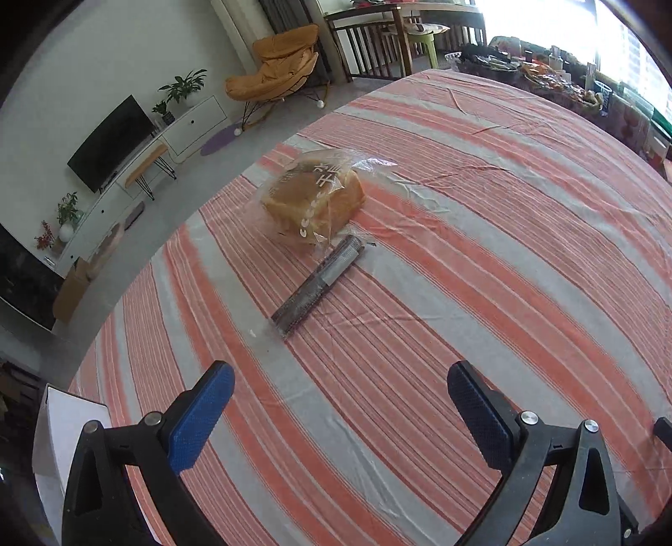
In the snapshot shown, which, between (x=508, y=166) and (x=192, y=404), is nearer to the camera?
(x=192, y=404)

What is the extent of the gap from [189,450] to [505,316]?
7.65 inches

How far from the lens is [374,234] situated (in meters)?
0.218

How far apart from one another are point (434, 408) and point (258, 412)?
0.412ft

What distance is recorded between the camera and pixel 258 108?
175.9 cm

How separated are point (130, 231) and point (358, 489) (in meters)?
2.437

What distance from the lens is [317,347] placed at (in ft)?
0.608

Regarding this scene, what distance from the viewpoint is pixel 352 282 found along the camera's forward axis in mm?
203

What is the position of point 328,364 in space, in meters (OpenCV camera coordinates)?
(-0.008, 0.053, 0.177)

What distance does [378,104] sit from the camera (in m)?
0.346

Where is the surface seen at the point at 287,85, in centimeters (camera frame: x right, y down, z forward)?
(-33.0, -128.2, 123.8)

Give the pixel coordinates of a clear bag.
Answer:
(313, 197)

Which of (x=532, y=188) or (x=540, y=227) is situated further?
(x=532, y=188)

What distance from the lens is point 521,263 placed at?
168 millimetres

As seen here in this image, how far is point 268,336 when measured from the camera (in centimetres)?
20.1

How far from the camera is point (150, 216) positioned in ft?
5.280

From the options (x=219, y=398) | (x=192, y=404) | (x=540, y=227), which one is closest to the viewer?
(x=192, y=404)

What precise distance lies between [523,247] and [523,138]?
195mm

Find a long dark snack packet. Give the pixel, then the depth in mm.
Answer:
[318,286], 193 mm
